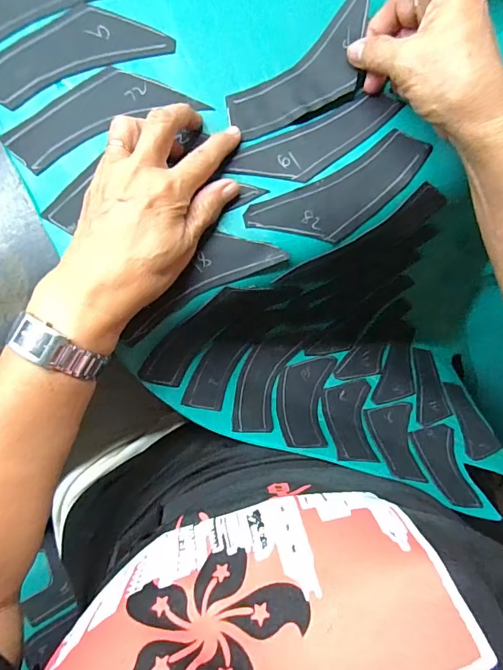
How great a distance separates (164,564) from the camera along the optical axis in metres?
0.237

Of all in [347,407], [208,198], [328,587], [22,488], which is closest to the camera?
[328,587]

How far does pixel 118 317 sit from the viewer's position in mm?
269

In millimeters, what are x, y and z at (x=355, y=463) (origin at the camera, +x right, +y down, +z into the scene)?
(80, 98, 337)

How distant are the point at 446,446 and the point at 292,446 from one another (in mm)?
170

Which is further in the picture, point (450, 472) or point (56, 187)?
point (450, 472)

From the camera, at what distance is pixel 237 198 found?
1.026 ft

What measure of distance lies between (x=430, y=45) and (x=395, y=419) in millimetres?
310

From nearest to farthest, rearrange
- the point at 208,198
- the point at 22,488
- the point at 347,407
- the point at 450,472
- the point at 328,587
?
the point at 328,587 < the point at 22,488 < the point at 208,198 < the point at 450,472 < the point at 347,407

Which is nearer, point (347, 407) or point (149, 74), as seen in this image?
point (149, 74)

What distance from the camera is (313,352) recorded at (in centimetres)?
43.7

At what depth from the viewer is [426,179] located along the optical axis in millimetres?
319

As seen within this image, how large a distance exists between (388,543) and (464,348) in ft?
1.551

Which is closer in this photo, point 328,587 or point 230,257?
point 328,587

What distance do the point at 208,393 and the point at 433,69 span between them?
0.893 ft

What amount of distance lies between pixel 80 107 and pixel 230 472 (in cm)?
28.6

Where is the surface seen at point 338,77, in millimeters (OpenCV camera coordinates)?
(65, -190, 321)

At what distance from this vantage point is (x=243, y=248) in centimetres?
31.4

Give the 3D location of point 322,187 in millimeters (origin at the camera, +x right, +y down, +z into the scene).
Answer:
(51, -107, 314)

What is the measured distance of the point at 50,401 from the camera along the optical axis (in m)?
0.259

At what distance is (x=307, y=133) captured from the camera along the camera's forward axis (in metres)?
0.324

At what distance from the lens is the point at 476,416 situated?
1.635ft

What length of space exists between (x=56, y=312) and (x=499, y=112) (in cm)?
28.6
